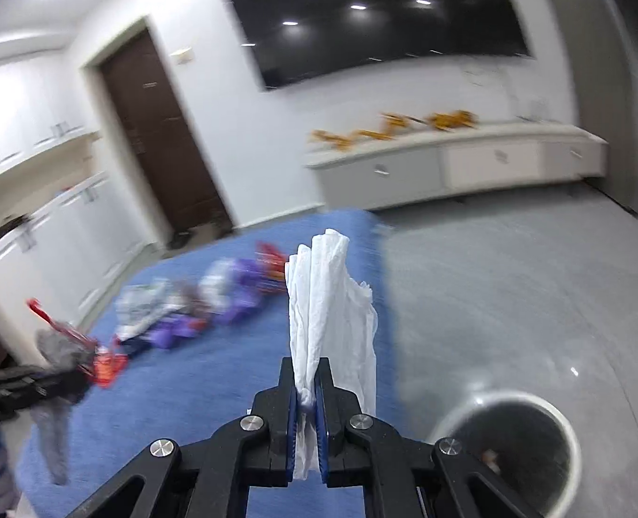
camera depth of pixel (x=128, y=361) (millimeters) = 350
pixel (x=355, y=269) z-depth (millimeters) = 377
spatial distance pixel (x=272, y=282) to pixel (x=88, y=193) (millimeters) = 2314
